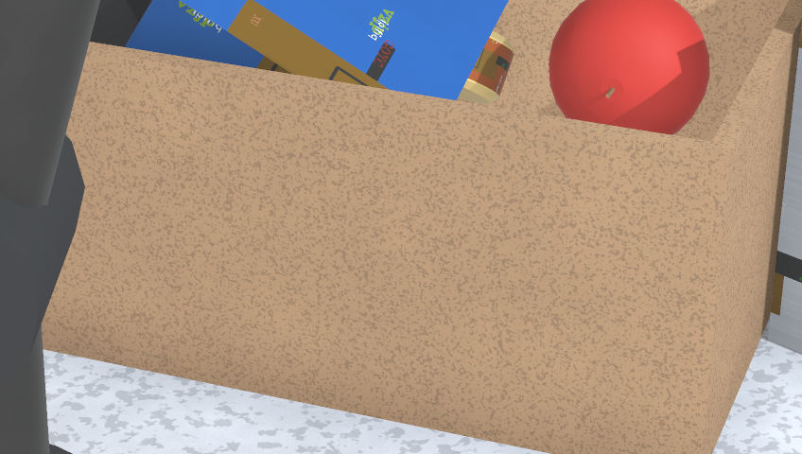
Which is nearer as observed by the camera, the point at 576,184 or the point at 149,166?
the point at 576,184

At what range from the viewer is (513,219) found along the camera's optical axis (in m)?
1.018

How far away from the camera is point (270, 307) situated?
1.085 m

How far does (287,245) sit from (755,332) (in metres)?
0.250

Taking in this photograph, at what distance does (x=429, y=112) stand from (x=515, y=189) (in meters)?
0.052

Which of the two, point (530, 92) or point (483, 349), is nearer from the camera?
point (483, 349)

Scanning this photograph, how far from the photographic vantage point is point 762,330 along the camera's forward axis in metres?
1.169

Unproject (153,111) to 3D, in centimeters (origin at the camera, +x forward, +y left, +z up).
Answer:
(105.8, 11.6, 5.5)

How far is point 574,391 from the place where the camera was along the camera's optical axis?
1047 millimetres

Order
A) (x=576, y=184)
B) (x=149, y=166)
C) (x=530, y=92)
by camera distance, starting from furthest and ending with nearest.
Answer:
(x=530, y=92), (x=149, y=166), (x=576, y=184)

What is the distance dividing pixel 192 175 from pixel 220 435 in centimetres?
12.5

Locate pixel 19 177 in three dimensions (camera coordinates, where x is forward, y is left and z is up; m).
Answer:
(0.854, 0.145, 0.019)

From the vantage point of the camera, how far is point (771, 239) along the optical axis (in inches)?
44.89

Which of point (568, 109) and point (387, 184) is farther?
point (568, 109)

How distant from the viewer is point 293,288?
1.076 meters

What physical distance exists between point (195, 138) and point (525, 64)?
0.307m

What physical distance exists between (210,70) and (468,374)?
0.187 metres

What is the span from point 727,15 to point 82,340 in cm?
40.3

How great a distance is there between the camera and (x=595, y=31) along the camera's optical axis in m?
1.149

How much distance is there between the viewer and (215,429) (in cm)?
108.0

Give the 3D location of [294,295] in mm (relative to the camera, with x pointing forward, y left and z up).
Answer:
(1077, 51, -33)

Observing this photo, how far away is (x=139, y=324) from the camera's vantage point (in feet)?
3.663

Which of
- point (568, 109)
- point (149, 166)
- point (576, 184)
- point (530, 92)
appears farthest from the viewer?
point (530, 92)
